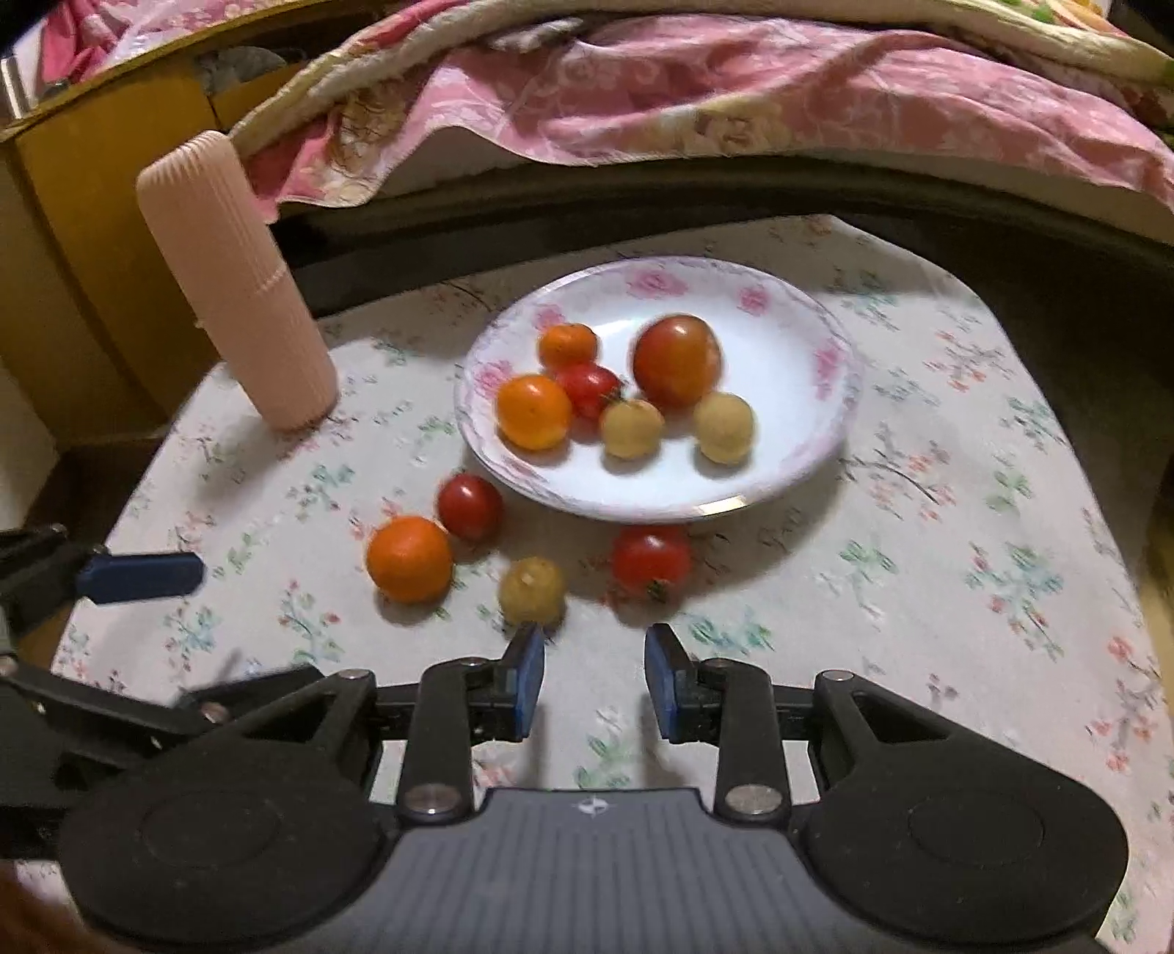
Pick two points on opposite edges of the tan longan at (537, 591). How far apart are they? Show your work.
Real span ~ 2.5 cm
Endpoints: (498, 589), (565, 594)
Span in the image = sqrt((565 - 498)**2 + (594 - 589)**2) = 67 px
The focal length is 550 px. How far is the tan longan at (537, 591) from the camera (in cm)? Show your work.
Distance from the camera = focal length * real span / span in the image = 550 * 2.5 / 67 = 20.5 cm
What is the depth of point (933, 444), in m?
0.22
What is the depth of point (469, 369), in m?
0.26
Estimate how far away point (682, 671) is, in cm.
11.0
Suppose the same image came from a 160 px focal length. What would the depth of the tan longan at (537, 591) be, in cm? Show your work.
Distance from the camera = focal length * real span / span in the image = 160 * 2.5 / 67 = 6.0 cm
